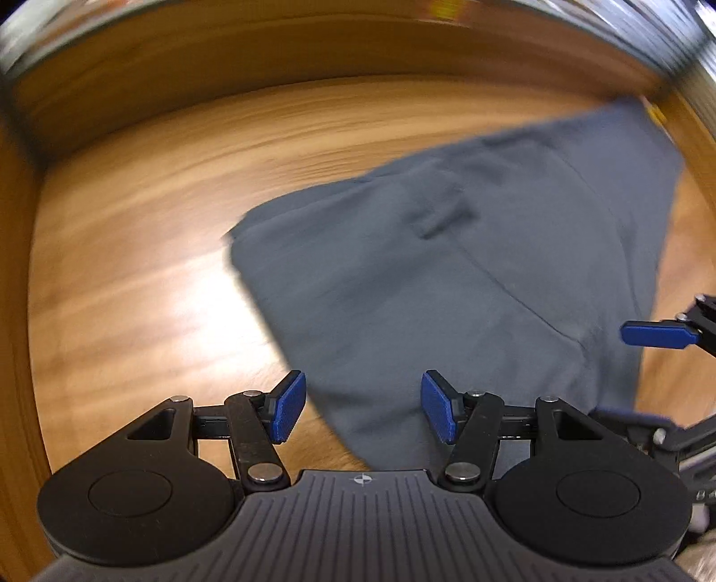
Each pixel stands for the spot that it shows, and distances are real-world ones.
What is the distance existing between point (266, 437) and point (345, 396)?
130 mm

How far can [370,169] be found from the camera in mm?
268

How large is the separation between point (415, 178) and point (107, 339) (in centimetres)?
27.6

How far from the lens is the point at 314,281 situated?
223 millimetres

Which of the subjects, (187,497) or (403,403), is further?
(403,403)

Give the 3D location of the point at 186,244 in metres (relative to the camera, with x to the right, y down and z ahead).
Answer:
(-0.135, -0.042, 0.226)

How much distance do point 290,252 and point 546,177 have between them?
10.74 inches

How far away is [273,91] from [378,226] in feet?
0.67

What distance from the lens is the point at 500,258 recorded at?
0.25 meters

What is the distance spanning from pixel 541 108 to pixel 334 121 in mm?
301

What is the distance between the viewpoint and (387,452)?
19.6 centimetres

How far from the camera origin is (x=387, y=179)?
0.26 metres

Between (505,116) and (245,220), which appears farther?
(505,116)

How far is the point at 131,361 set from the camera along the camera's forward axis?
19.2 centimetres

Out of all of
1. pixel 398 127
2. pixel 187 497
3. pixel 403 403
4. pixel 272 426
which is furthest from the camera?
pixel 398 127

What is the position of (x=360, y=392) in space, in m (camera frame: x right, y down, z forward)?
(-0.002, 0.058, 0.204)

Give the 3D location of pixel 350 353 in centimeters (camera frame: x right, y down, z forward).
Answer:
(-0.9, 3.5, 21.2)

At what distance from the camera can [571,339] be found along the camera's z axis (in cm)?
23.6

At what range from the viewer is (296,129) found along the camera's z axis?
0.28 m

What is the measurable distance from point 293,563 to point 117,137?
387 mm

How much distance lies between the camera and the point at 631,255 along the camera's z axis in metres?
0.29

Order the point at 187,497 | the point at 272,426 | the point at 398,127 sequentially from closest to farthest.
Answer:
the point at 187,497, the point at 272,426, the point at 398,127

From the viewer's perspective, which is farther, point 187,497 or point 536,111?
point 536,111
